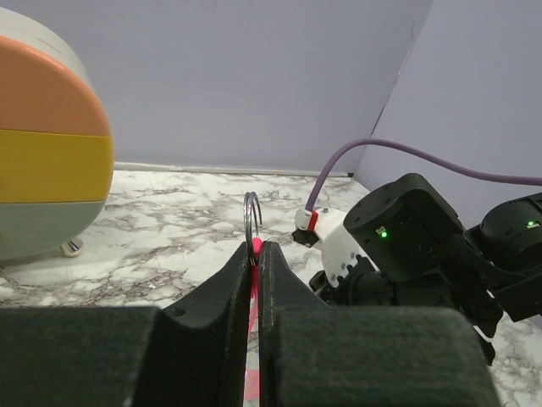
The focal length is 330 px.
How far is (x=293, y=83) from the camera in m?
0.758

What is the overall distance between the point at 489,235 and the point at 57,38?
1.641 feet

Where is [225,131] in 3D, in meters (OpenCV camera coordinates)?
(-0.109, -0.173, 0.745)

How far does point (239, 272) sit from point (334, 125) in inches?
33.15

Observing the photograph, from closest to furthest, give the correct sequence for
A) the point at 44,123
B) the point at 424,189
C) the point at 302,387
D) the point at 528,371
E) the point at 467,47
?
the point at 302,387
the point at 424,189
the point at 44,123
the point at 528,371
the point at 467,47

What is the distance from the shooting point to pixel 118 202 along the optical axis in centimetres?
54.9

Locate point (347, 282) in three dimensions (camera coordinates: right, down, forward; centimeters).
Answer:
(7.2, 7.3, 32.3)

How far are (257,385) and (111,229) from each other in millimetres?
486

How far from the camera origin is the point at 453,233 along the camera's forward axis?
9.30 inches

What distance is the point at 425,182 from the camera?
0.246 meters

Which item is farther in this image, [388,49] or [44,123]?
[388,49]

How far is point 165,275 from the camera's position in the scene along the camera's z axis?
44.8cm

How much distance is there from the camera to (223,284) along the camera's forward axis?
0.093 m

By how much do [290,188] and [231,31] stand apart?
1.161 feet

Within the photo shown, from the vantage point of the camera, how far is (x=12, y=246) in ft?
1.188

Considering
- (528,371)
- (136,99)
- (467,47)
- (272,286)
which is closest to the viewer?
(272,286)

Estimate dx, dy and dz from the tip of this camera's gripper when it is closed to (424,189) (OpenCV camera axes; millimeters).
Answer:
(113, -31, 83)

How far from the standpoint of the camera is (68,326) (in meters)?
0.032

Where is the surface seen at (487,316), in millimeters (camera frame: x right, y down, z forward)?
(163, 83, 251)

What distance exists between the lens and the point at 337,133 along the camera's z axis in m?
0.913

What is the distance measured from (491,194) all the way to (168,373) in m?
0.835

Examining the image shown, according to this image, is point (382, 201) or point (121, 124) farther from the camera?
point (121, 124)

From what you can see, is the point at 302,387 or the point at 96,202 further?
the point at 96,202

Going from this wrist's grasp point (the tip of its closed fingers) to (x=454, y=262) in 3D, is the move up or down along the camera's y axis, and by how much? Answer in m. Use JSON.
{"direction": "down", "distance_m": 0.022}

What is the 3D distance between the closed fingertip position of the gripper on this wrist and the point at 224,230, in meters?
0.432

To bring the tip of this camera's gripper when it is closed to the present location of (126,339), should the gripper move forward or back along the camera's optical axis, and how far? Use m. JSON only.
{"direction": "back", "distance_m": 0.118}

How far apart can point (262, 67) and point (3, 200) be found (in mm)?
531
